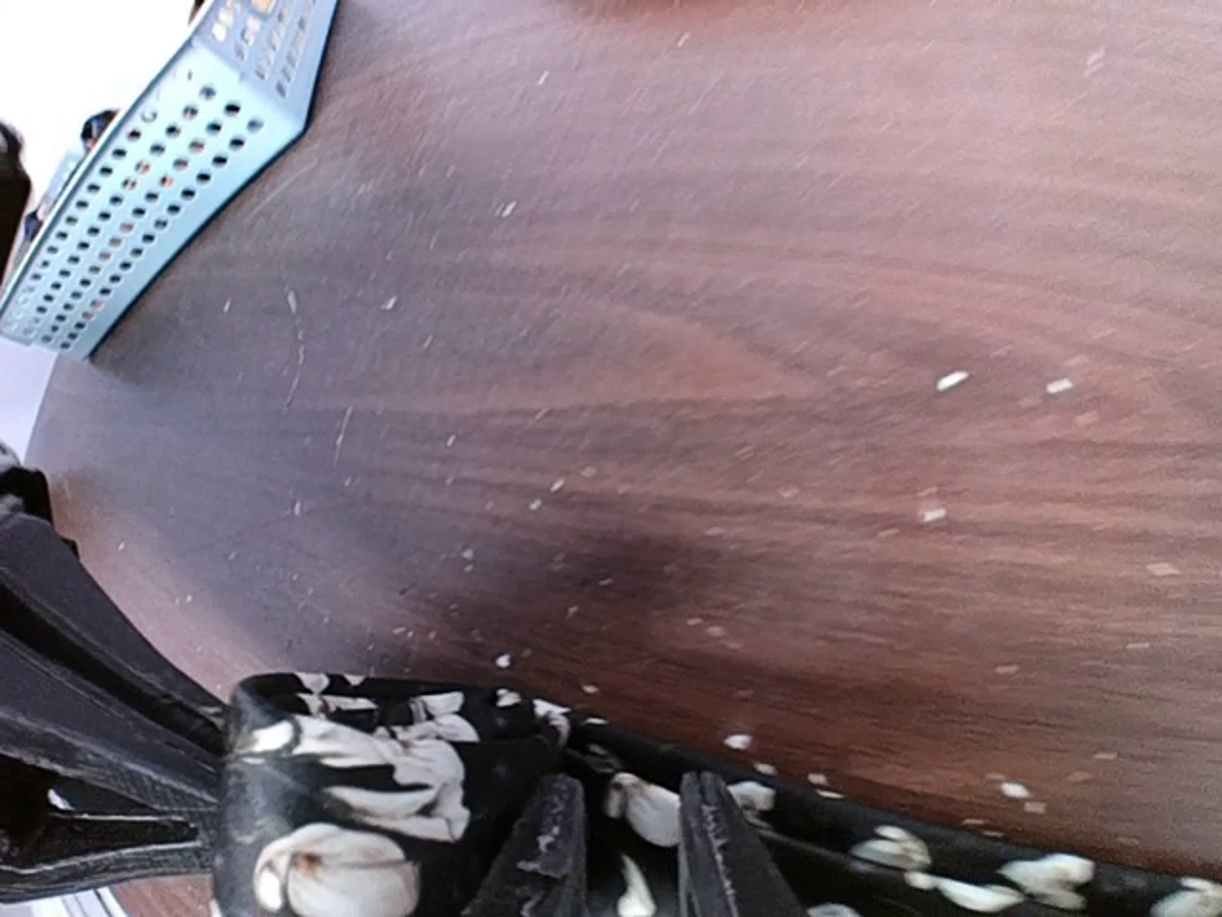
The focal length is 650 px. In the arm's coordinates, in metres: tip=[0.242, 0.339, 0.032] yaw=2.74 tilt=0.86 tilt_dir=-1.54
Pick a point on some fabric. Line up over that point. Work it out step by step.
Fabric: pixel (375, 793)
Where the gripper would land: (661, 791)
Error right in the picture ≈ -0.017 m
Error up in the picture ≈ 0.005 m
Picture right, in the arm's axes = (cos(yaw), sin(yaw)) = (cos(2.74), sin(2.74)) = (-0.920, 0.391)
Picture up, in the arm's axes = (-sin(yaw), cos(yaw)) = (-0.391, -0.920)
Move = error right × picture right + error up × picture up = -0.017 × (-0.920, 0.391) + 0.005 × (-0.391, -0.920) = (0.014, -0.011) m
Target = tip + move = (0.242, 0.339) + (0.014, -0.011) = (0.256, 0.328) m
Length of the move = √(0.014² + (-0.011)²) = 0.018 m
Lined up already (within 0.02 m)? 0.018 < 0.02, so yes
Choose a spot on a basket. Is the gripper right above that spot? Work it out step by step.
Basket: pixel (226, 106)
Where the gripper would land: (661, 791)
Error right in the picture ≈ -0.191 m
Error up in the picture ≈ 0.259 m
Picture right, in the arm's axes = (cos(yaw), sin(yaw)) = (cos(2.74), sin(2.74)) = (-0.920, 0.391)
Picture up, in the arm's axes = (-sin(yaw), cos(yaw)) = (-0.391, -0.920)
Move = error right × picture right + error up × picture up = -0.191 × (-0.920, 0.391) + 0.259 × (-0.391, -0.920) = (0.074, -0.313) m
Target = tip + move = (0.242, 0.339) + (0.074, -0.313) = (0.316, 0.026) m
Length of the move = √(0.074² + (-0.313)²) = 0.322 m
Lined up (within 0.02 m)? 0.322 ≥ 0.02, so no
